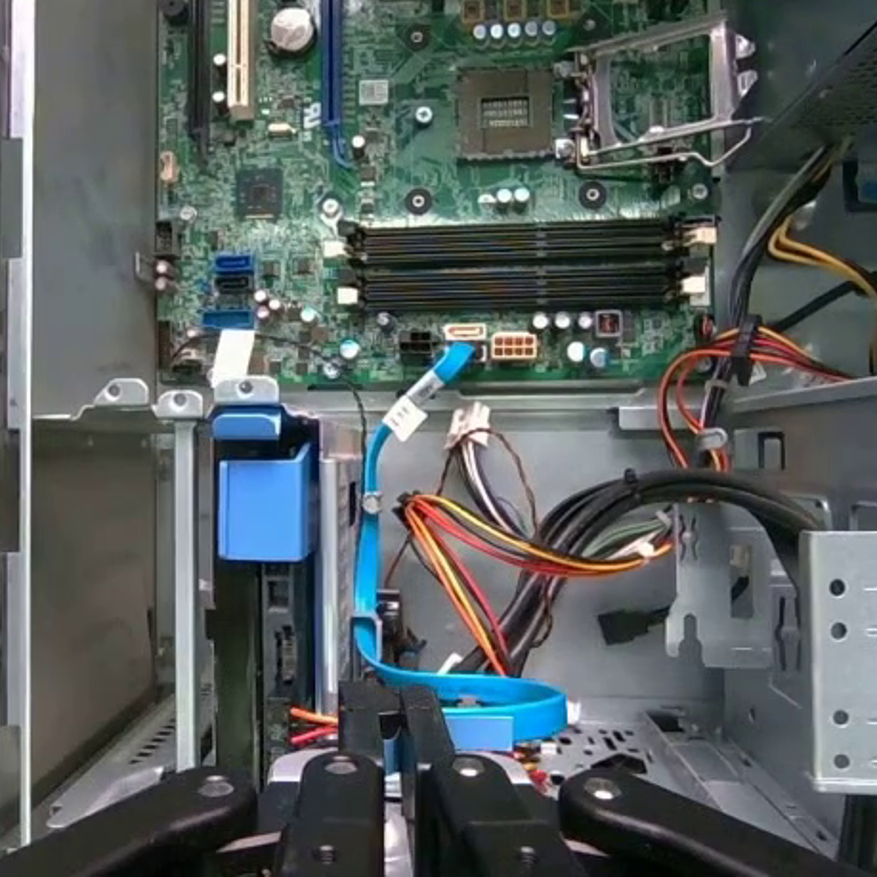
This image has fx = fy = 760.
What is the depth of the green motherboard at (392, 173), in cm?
33.4
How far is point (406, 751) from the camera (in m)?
0.134
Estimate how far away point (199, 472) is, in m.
0.207
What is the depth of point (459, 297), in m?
0.326
